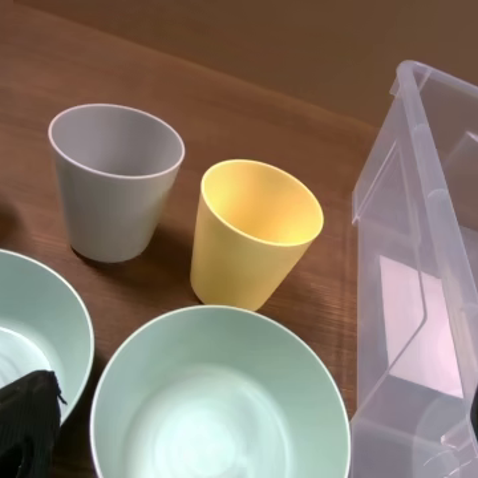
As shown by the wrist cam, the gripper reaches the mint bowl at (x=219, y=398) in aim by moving down.
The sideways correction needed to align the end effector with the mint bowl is 2.8 cm left.
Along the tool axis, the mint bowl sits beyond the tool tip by 11.0 cm.
